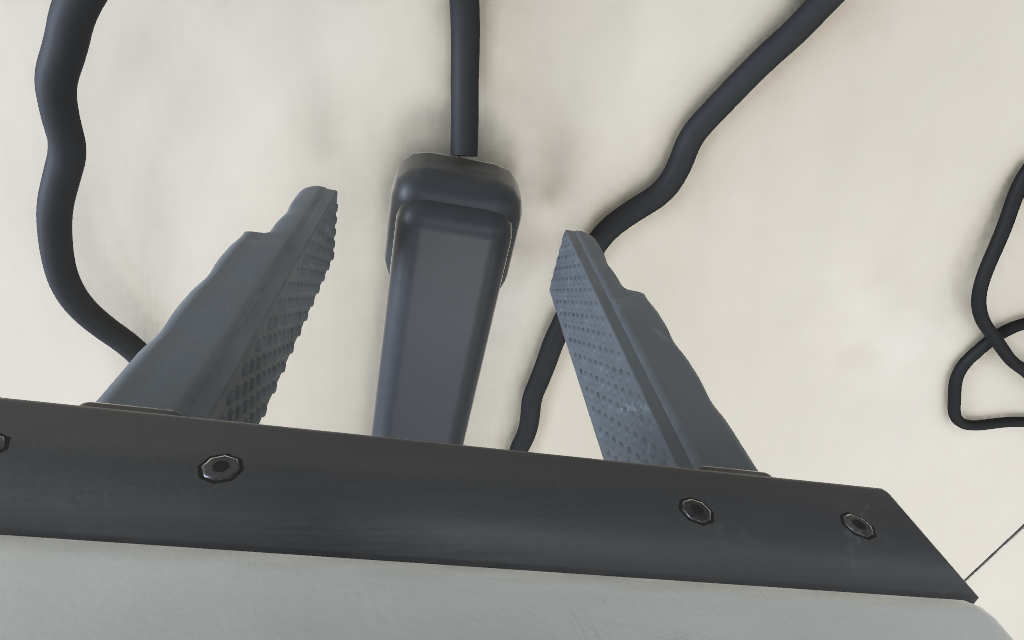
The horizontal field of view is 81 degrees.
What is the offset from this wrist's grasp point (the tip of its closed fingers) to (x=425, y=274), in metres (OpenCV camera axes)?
(-0.008, 0.011, -0.001)

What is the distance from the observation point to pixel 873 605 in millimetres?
70

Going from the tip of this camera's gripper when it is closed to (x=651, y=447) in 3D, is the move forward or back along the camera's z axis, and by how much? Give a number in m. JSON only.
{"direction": "back", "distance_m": 0.092}

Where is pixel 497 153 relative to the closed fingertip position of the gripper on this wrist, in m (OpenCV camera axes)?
(0.016, -0.037, 0.022)

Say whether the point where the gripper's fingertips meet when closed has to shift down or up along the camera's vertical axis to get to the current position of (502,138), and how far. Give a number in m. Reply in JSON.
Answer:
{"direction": "up", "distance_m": 0.041}

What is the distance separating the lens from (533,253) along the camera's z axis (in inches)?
9.90

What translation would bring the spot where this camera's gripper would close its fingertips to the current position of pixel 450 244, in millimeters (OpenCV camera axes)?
(1, 1, -6)

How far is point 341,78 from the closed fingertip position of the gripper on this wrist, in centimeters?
6.9

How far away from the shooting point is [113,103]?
0.208 meters

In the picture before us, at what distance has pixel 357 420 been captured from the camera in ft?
0.969

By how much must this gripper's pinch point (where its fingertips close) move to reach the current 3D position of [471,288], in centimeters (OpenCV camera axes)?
(0.7, 1.5, 0.4)

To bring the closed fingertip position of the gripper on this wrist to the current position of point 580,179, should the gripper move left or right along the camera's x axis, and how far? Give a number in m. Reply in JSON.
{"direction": "right", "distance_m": 0.048}

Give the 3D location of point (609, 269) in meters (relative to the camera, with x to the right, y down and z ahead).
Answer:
(0.029, -0.015, 0.180)

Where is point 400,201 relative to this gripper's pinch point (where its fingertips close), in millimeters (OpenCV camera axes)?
(-16, -13, -6)

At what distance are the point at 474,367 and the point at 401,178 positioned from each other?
76mm

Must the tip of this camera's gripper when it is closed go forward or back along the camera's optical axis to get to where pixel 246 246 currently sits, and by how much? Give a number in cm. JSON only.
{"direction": "back", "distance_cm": 6.3}

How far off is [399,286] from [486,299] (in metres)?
0.031

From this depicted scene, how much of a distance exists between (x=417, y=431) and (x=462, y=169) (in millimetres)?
107

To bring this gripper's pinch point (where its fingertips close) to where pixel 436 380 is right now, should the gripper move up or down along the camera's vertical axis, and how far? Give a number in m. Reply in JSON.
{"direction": "down", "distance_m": 0.050}

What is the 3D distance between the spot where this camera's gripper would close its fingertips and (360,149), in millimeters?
53
